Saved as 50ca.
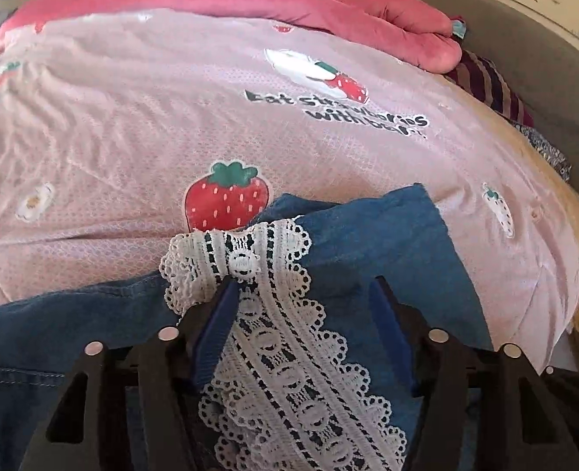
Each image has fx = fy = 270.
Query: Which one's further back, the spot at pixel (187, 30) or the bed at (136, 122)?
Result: The spot at pixel (187, 30), I'd say.
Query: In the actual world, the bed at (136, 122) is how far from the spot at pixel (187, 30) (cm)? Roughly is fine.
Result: Best guess: 29 cm.
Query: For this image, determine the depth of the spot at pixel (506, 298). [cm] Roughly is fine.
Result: Its depth is about 17 cm.
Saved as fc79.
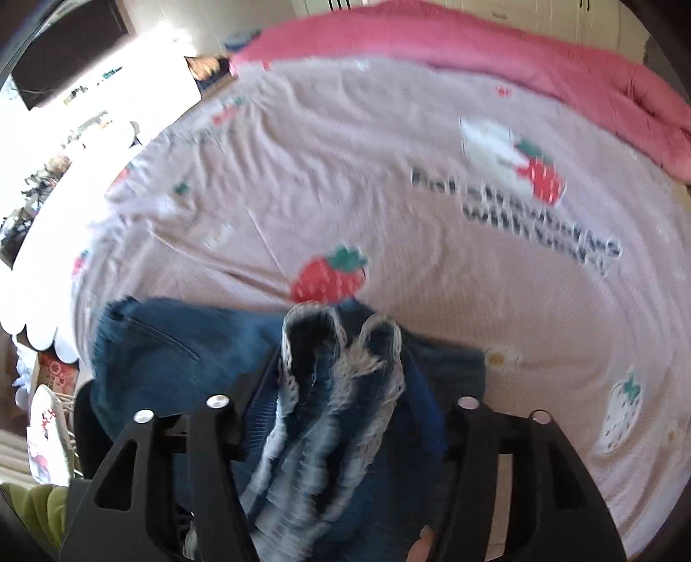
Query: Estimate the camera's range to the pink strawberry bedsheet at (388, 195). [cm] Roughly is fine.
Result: 25 cm, roughly.
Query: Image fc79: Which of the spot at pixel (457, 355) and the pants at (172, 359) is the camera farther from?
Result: The pants at (172, 359) is further.
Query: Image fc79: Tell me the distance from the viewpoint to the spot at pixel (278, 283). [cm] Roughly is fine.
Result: About 23 cm.
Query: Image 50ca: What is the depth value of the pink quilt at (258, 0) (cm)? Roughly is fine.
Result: I'd estimate 43 cm.
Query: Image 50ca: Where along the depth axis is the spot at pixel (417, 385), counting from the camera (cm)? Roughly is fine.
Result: That's 6 cm.
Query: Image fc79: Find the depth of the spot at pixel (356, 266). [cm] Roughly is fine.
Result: It's roughly 23 cm from the lens.
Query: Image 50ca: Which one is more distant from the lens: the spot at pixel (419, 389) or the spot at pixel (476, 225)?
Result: The spot at pixel (476, 225) is further away.
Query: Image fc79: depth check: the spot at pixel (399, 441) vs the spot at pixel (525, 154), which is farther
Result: The spot at pixel (525, 154), by depth.
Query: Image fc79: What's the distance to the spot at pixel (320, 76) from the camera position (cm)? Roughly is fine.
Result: The depth is 43 cm.
